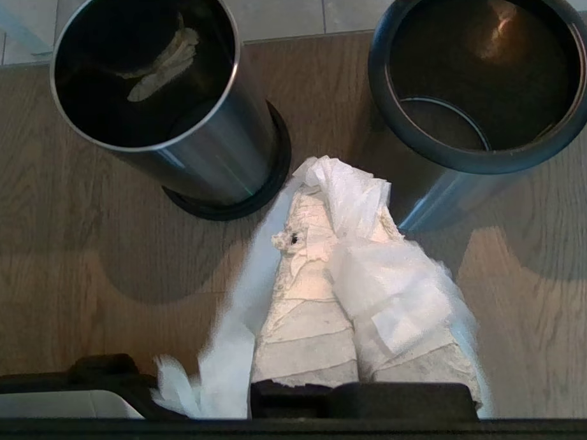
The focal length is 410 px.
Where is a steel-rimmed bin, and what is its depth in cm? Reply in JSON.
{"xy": [149, 149], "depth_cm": 39.0}
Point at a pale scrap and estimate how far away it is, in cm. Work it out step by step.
Pixel: (161, 65)
Opposite edges: (129, 100), (194, 30)
Span in pixels = sqrt((194 - 129)^2 + (100 - 30)^2) = 96 px
Physical span ≈ 12.6 cm
Distance = focal length * physical span / span in pixels = 410 * 12.6 / 96 = 53.8 cm
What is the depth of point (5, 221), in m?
0.705
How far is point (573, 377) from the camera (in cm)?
59.3
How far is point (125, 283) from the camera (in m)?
0.669
